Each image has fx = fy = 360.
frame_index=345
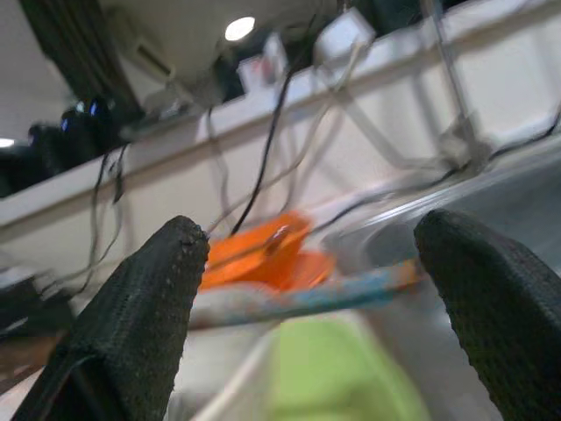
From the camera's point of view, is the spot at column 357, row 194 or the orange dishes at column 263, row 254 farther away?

The spot at column 357, row 194.

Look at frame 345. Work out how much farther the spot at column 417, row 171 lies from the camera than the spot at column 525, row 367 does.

21 in.

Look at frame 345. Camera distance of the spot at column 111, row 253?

24 in.

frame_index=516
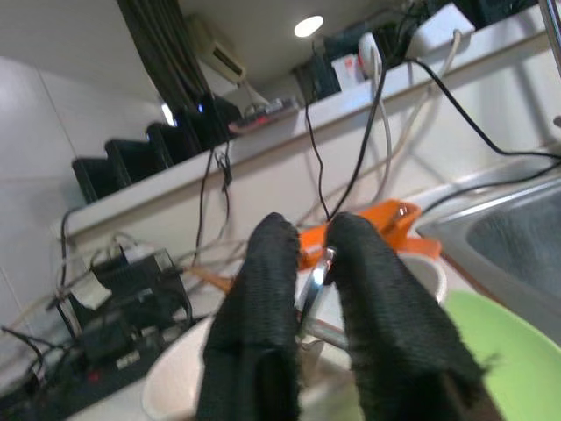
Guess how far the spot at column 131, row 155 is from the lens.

29 in.

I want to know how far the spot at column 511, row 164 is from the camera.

22 in.

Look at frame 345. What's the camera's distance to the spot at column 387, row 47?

21 in.

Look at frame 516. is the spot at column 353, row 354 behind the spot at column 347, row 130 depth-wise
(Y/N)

N.

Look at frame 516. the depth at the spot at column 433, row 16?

21 in.

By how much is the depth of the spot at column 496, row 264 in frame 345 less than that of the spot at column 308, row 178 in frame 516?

22 in.

